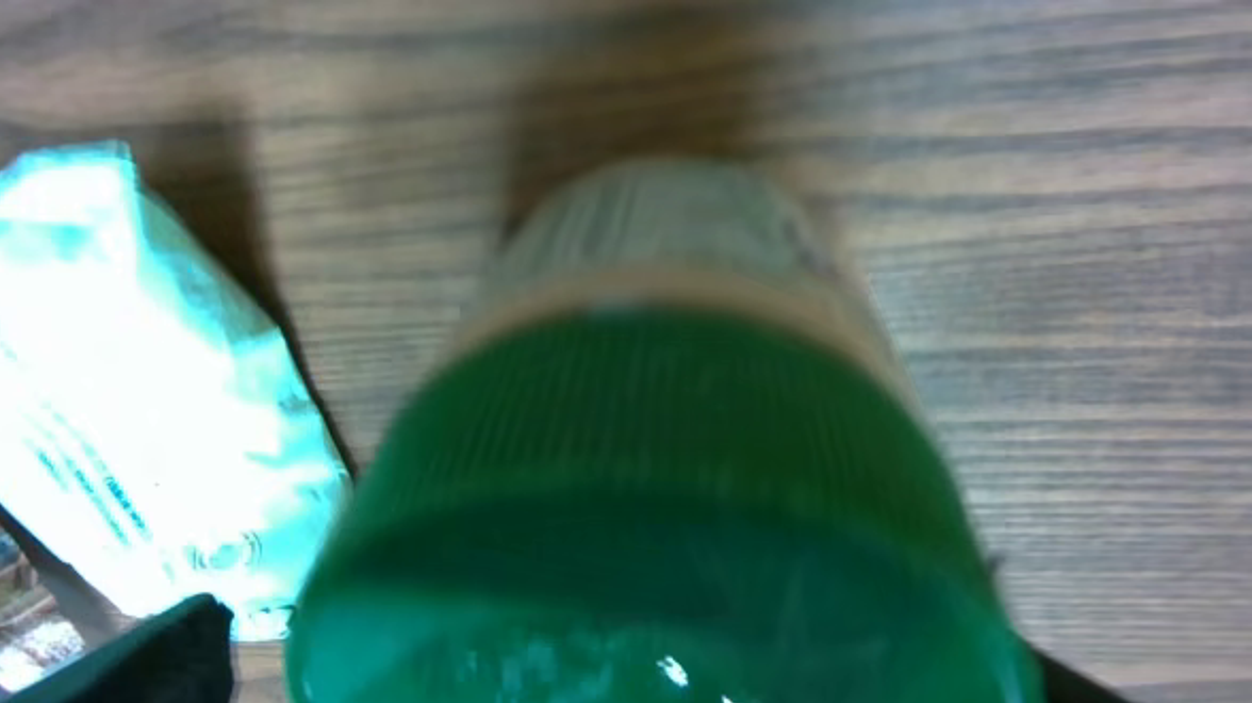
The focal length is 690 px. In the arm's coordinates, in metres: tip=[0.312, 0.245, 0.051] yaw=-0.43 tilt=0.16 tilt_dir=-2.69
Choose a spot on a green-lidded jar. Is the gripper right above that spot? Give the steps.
Green-lidded jar: at (650, 576)
Where the gripper would land: (618, 404)
Gap right in the picture ~ 0.007 m
Gap up in the picture ~ 0.042 m, ignoring height (the point only appears below the landing spot because of the viewpoint)
Picture right, in the arm's axes = (cos(yaw), sin(yaw)) = (cos(-0.43), sin(-0.43)) = (0.909, -0.417)
Picture up, in the arm's axes = (-sin(yaw), cos(yaw)) = (0.417, 0.909)
Move = gap right * picture right + gap up * picture up = 0.007 * (0.909, -0.417) + 0.042 * (0.417, 0.909) = (0.024, 0.035) m
Goal = tip + move = (0.312, 0.245) + (0.024, 0.035) = (0.336, 0.280) m
Length of the move = sqrt(0.024**2 + 0.035**2) = 0.042 m
Lined up (within 0.02 m)? 0.042 >= 0.02, so no
